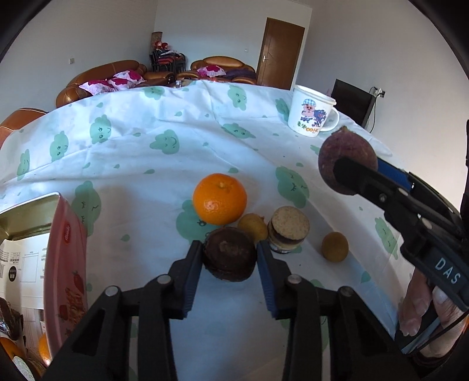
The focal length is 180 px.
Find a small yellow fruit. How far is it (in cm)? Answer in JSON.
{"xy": [252, 225], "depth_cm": 13.6}
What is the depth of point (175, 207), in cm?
16.4
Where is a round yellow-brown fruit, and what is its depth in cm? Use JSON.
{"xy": [335, 246], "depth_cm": 13.6}
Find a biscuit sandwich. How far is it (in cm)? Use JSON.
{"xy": [289, 229], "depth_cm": 13.1}
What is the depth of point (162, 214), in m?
0.156
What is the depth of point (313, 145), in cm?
31.4
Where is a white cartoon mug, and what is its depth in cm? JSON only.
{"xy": [312, 110], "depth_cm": 29.4}
